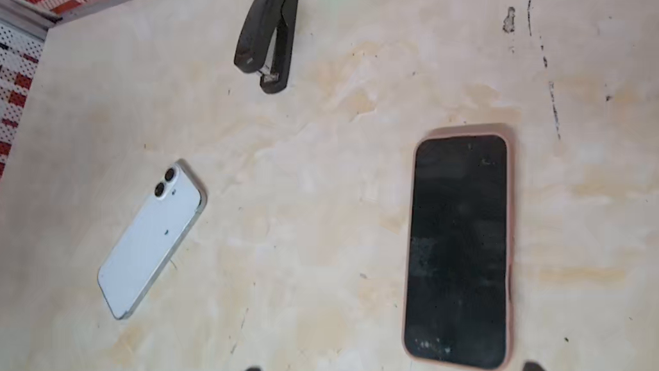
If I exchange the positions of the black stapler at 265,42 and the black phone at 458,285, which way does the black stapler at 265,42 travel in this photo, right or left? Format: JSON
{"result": "right"}
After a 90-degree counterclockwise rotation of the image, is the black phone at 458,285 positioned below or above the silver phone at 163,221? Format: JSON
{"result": "above"}
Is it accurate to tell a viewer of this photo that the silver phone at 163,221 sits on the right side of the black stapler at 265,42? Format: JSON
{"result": "no"}
